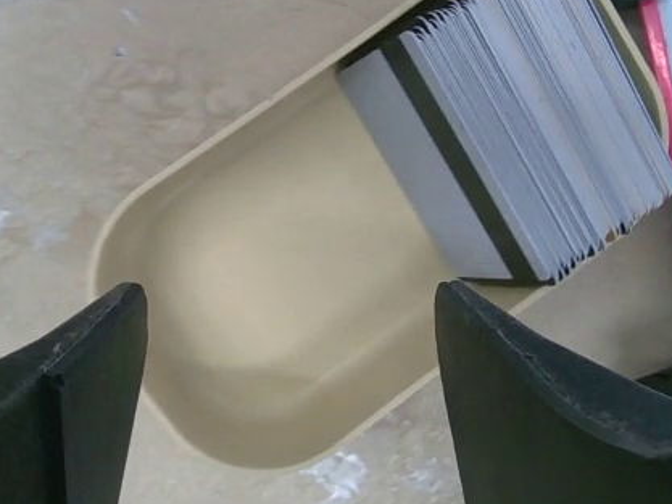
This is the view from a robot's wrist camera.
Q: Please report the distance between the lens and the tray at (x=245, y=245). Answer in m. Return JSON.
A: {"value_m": 0.251}
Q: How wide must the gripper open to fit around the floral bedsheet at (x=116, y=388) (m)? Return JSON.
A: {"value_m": null}
